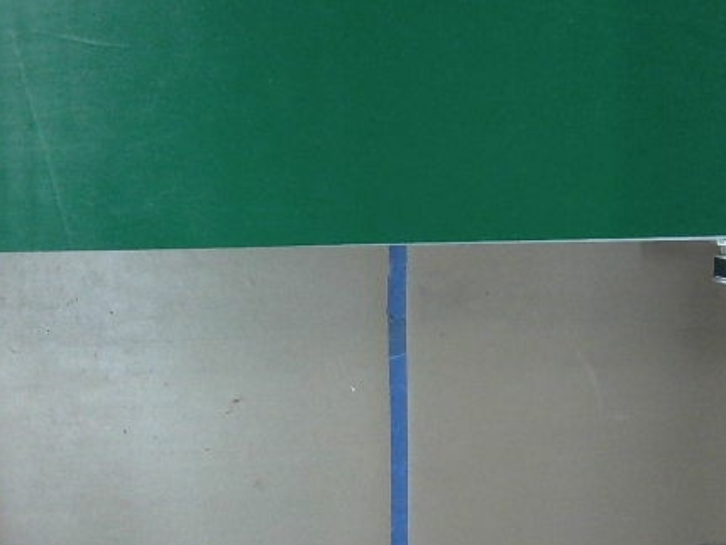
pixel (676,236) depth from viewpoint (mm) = 355
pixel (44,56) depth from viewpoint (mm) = 357
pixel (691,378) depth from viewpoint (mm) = 441
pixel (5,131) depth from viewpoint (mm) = 363
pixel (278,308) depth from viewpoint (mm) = 444
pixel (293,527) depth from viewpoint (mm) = 467
